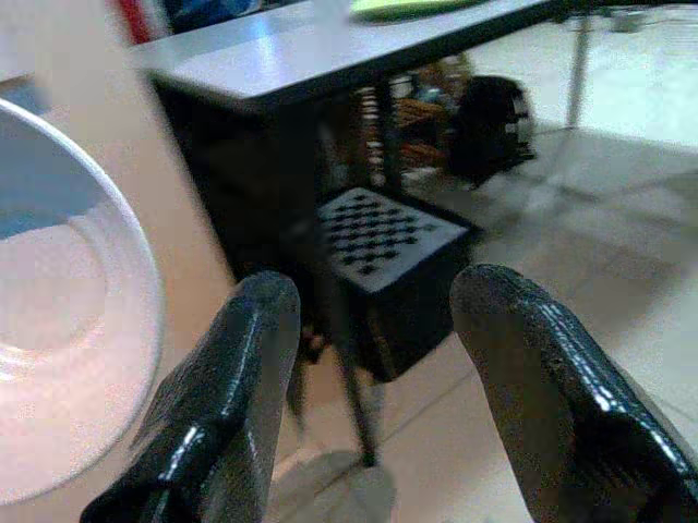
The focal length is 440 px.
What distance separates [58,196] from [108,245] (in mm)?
30

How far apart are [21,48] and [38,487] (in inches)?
14.85

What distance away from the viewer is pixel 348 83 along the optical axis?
15.98 inches

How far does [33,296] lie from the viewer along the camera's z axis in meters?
0.206

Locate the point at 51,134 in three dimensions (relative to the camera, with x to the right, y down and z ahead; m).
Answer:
(-0.120, -0.048, 0.178)

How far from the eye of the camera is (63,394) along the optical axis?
200mm

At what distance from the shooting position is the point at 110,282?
207mm

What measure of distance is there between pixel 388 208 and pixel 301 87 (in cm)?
74.2

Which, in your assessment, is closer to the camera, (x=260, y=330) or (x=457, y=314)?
(x=260, y=330)

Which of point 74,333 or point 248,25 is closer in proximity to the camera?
point 74,333

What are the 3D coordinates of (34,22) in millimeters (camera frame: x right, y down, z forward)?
(-271, -200, 381)

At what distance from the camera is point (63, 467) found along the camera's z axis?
18.2 centimetres

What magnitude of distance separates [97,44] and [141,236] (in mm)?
323

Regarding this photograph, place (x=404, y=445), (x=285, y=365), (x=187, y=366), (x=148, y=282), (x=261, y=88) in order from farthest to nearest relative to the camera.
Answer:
(x=404, y=445), (x=261, y=88), (x=148, y=282), (x=285, y=365), (x=187, y=366)

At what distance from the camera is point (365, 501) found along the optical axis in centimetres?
80.5

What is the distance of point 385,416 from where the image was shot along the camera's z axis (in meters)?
0.921

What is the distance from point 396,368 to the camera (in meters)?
0.977

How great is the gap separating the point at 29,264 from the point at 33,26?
0.295 meters

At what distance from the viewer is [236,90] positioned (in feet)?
1.328

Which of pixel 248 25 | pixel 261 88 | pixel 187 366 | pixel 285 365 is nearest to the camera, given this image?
pixel 187 366

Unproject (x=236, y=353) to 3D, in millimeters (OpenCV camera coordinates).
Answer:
(-17, 15, 67)

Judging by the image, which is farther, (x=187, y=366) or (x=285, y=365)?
(x=285, y=365)

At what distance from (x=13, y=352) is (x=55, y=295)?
0.033 metres
